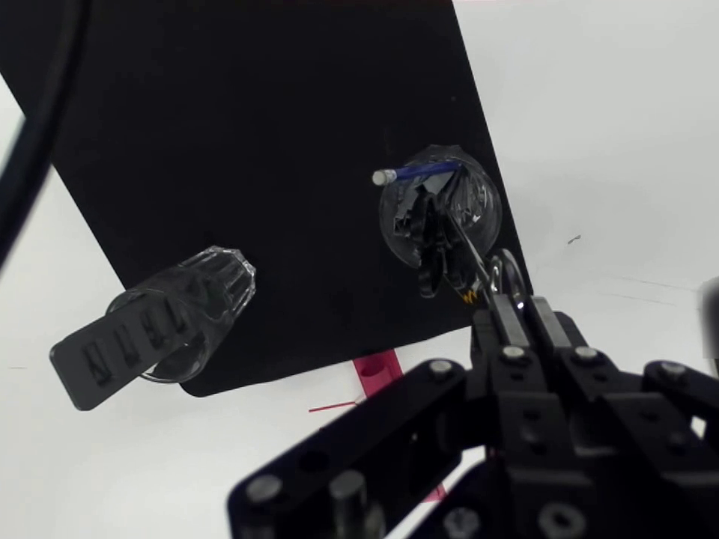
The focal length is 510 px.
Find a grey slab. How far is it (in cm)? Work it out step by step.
Pixel: (116, 352)
Edge pixels: (62, 384), (163, 315)
Size in pixels = sqrt((163 - 62)^2 + (384 - 315)^2) = 122 px
Real size: about 8.4 cm
Distance from the camera = focal length * real size / size in pixels = 510 * 8.4 / 122 = 35.1 cm
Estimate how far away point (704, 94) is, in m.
0.402
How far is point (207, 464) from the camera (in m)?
0.577
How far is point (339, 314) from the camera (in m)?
0.495
